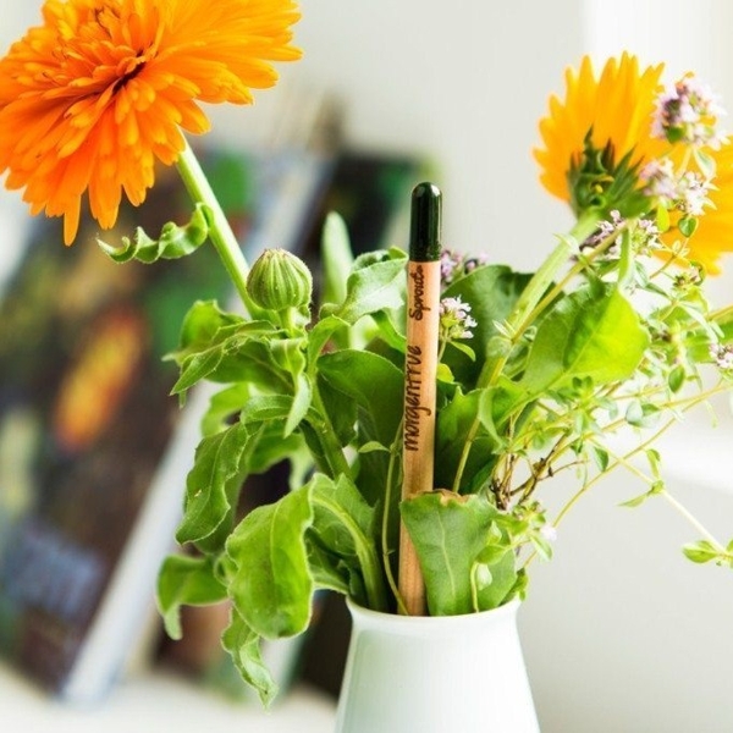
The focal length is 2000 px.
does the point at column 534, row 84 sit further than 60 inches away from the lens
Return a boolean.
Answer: False
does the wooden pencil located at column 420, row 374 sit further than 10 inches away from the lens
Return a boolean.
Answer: True
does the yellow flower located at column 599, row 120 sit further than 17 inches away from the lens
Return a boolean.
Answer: True
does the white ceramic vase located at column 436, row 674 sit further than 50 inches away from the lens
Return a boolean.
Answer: False
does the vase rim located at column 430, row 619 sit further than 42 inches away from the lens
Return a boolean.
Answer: False
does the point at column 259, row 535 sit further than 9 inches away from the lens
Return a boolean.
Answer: True
